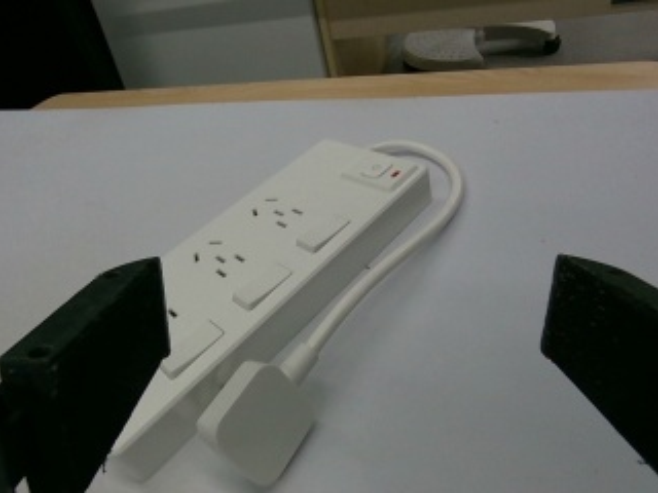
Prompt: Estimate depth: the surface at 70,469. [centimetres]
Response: The surface at 70,469 sits about 6.2 cm away.

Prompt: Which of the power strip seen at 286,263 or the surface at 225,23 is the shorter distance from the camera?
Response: The power strip seen at 286,263 is closest.

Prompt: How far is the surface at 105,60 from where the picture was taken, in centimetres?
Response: It's roughly 149.4 cm from the lens.

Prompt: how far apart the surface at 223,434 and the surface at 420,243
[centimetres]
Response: About 13.4 cm.

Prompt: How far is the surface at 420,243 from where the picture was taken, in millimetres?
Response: Close to 234 mm.

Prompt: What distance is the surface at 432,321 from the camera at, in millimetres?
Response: Roughly 211 mm from the viewpoint.

